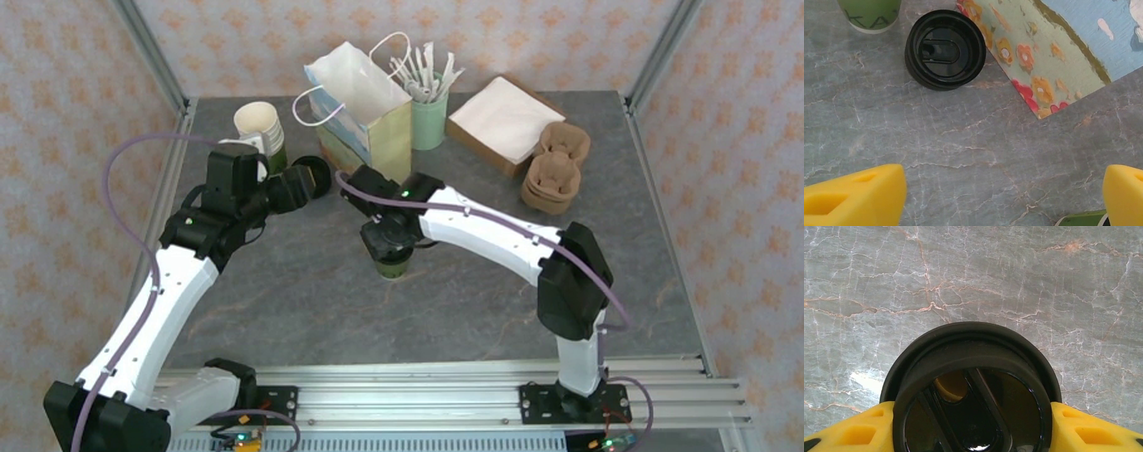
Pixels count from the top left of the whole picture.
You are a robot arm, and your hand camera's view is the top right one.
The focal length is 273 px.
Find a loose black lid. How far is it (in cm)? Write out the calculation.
Pixel: (945, 50)
Edges: (905, 50), (986, 50)
Apparent size = 986 - 905 = 81 px
Actual size ≈ 9.2 cm
Distance from the camera = focal length × actual size / apparent size = 273 × 9.2 / 81 = 31.0 cm
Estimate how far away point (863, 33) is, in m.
0.341
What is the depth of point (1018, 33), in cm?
32.9
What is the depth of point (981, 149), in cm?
33.6
